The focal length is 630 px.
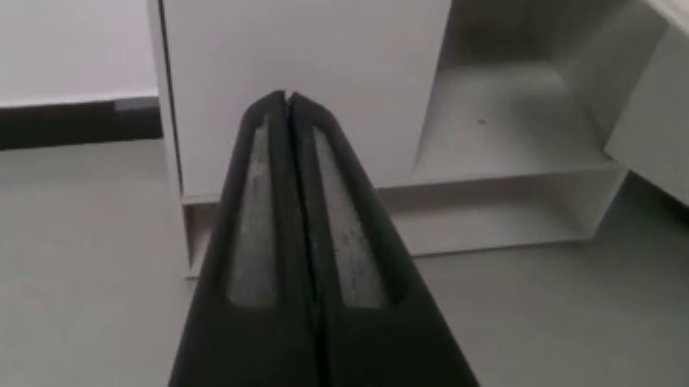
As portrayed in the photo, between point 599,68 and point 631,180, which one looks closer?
point 599,68

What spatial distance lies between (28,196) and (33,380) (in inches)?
10.45

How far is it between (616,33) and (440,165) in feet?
0.811

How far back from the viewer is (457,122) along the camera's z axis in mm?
811

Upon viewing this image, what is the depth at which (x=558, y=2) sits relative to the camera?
0.858 m

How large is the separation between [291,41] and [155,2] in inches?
5.05

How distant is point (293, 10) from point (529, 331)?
0.498m

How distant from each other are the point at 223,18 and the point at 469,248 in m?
0.491

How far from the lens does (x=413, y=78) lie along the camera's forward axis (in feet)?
2.055

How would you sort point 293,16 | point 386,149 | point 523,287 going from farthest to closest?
point 523,287, point 386,149, point 293,16

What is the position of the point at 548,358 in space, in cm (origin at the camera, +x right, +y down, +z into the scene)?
(22.9, 18.9, 79.2)

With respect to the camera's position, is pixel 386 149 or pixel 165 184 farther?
pixel 165 184

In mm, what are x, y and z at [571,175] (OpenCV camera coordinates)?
(292, -27, 887)

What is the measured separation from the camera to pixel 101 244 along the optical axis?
0.781 meters

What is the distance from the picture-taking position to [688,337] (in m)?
0.842

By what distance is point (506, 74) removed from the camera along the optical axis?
873mm

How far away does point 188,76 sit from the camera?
21.66 inches

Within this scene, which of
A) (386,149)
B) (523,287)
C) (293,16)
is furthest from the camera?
(523,287)

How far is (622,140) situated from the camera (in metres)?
0.764

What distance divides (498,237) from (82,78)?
0.606m

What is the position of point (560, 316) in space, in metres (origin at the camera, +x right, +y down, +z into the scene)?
(0.256, 0.147, 0.833)

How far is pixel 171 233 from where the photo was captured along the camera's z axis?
80.6cm

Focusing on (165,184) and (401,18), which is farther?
(165,184)
